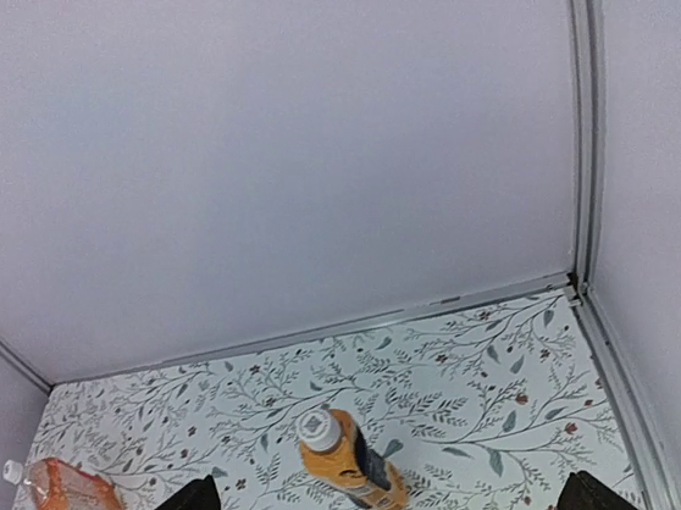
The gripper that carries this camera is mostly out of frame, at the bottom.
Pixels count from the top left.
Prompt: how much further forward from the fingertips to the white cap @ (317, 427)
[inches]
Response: approx. 6.4 inches

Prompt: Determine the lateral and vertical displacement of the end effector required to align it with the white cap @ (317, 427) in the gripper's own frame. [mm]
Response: 50 millimetres to the left / 132 millimetres down

